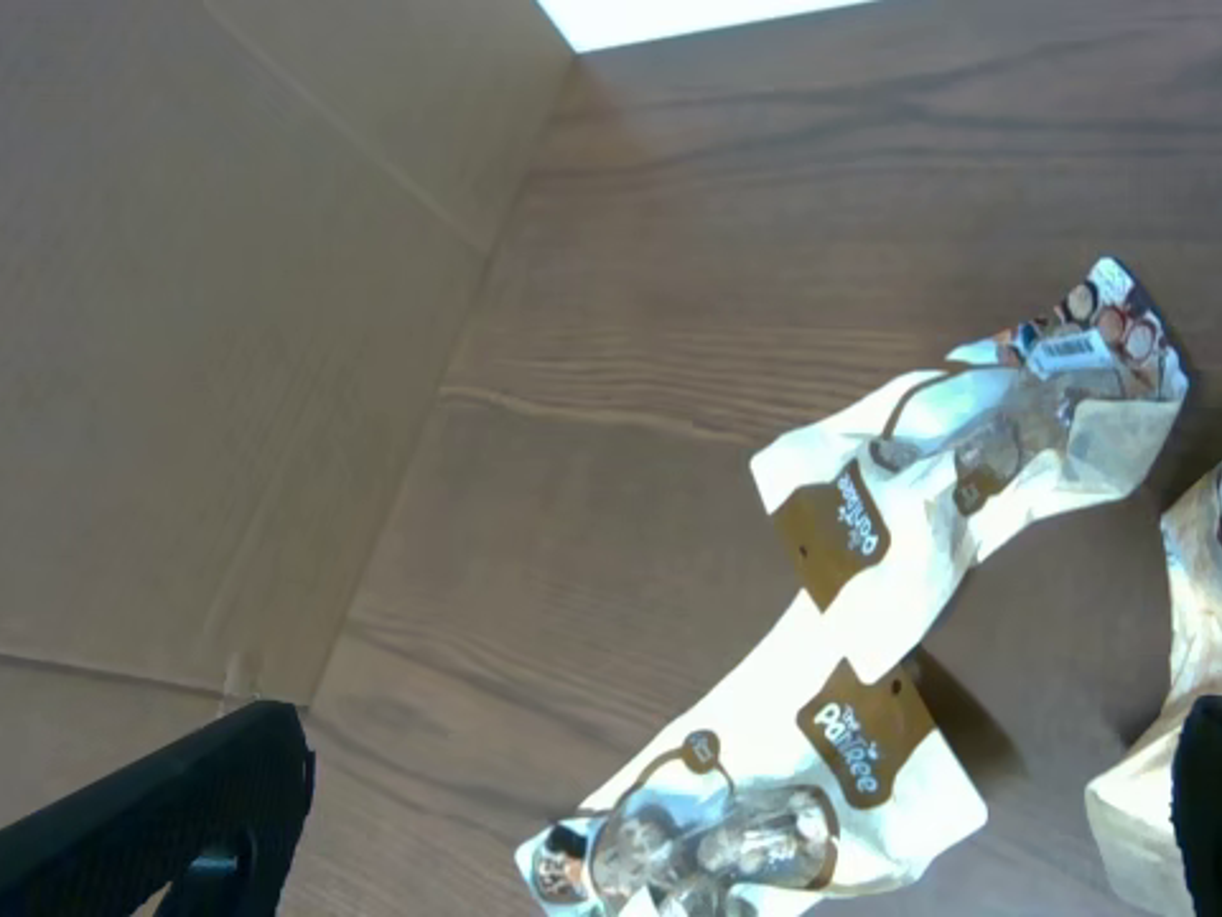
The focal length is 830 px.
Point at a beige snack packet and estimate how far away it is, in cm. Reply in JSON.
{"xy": [1011, 436], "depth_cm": 40.4}
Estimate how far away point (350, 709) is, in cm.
58.3
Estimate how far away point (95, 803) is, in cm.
7.2
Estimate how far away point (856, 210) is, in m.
0.54
